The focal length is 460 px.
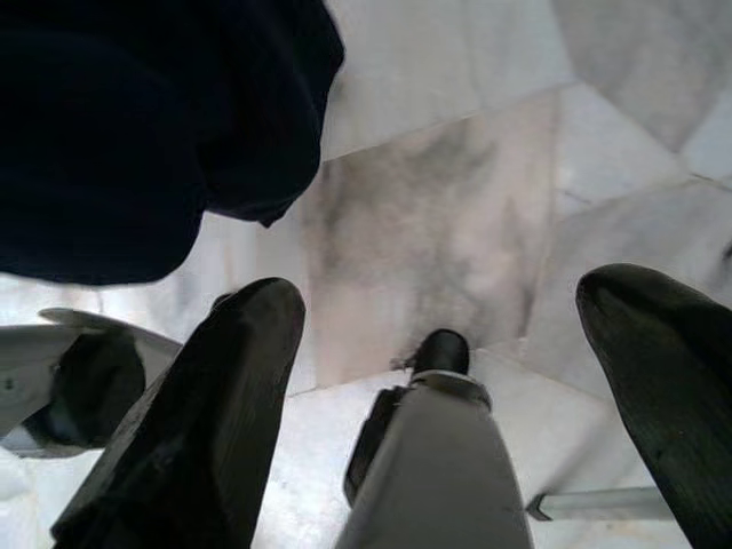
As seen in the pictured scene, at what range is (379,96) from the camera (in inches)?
24.46

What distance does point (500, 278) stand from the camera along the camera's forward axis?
599 millimetres

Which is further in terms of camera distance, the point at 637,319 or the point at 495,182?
the point at 495,182

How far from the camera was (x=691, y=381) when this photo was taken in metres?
0.066

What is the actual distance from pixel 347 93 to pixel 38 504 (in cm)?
78.9

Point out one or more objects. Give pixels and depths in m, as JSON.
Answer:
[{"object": "marble floor", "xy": [459, 182], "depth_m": 0.607}]

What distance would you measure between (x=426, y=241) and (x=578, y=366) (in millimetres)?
250

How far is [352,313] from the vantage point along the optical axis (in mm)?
628

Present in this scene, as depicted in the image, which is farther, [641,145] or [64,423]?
[641,145]

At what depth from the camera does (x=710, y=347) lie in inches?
2.56

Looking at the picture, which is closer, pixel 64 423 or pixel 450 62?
pixel 64 423

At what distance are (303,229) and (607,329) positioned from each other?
0.567m

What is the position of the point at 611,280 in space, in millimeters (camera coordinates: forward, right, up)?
(90, 48, -2)

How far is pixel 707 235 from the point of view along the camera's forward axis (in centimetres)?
56.6

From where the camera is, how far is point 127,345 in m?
0.372

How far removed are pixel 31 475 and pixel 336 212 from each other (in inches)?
25.13

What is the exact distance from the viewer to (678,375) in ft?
0.226

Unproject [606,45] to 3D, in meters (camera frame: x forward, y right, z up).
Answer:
(0.584, 0.303, 0.283)
